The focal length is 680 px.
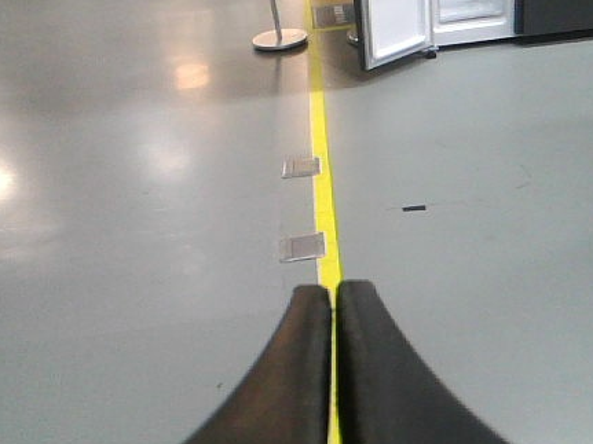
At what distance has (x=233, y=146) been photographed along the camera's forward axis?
7.508ft

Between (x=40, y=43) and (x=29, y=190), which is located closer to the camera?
(x=29, y=190)

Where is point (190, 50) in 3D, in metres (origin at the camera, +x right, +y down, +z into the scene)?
(-0.522, -0.844, 3.311)

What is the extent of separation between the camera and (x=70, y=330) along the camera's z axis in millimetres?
1584

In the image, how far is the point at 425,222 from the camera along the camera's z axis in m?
1.733

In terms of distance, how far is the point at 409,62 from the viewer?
2731 mm

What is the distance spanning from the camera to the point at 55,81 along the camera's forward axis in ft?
10.374

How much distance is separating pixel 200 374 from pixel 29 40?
123.01 inches

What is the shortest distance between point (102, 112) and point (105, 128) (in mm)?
199

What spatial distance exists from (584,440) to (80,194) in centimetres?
159.2

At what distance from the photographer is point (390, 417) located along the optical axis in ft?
0.253

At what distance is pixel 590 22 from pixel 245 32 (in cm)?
166.3

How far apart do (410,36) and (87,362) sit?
1.799m

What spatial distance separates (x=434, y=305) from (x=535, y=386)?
0.940 ft

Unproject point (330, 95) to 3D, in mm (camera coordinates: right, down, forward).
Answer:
(130, -481, 2554)

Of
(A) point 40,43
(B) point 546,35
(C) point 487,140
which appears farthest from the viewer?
(A) point 40,43

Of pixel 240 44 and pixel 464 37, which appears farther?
pixel 240 44

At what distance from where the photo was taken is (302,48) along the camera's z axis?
3.089 metres

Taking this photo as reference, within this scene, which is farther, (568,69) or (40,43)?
(40,43)

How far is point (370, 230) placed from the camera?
174.0cm

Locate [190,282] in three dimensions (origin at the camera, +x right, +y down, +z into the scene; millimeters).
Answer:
(-253, 144, 1666)

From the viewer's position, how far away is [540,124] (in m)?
2.105

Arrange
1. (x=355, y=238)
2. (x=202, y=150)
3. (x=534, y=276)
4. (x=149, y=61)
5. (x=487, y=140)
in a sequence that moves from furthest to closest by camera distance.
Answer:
(x=149, y=61) → (x=202, y=150) → (x=487, y=140) → (x=355, y=238) → (x=534, y=276)
